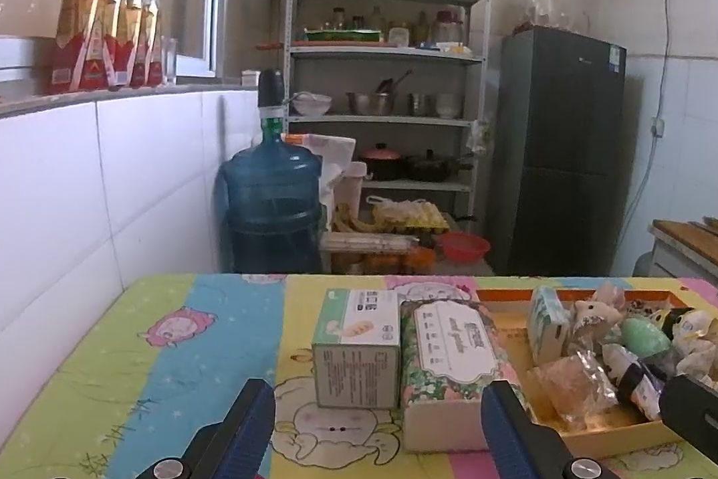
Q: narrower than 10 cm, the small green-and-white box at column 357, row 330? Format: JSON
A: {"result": true}
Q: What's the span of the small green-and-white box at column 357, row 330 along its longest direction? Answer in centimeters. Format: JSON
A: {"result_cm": 10.2}
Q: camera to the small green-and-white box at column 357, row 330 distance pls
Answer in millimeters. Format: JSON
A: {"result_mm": 317}
